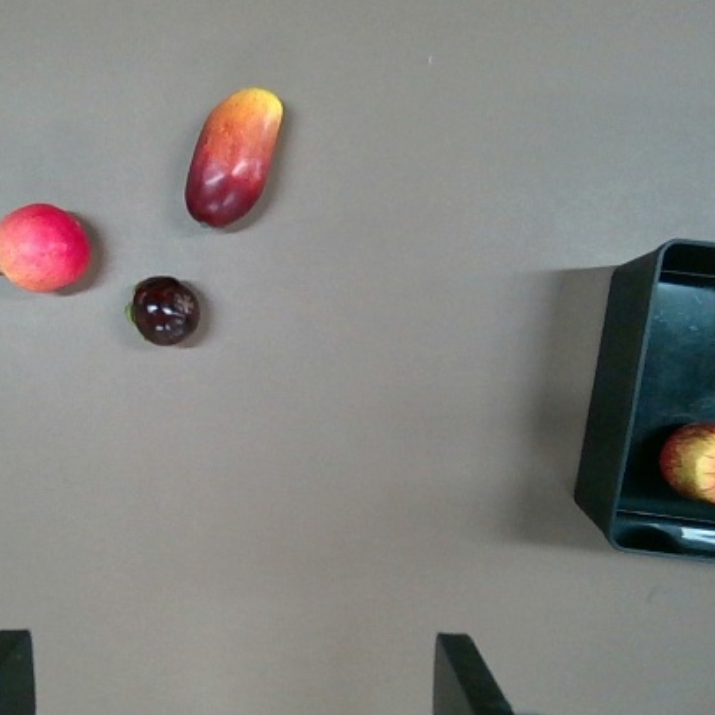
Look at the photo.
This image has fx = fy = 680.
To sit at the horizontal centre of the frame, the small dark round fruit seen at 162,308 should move right.
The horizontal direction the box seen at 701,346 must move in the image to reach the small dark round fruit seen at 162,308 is left.
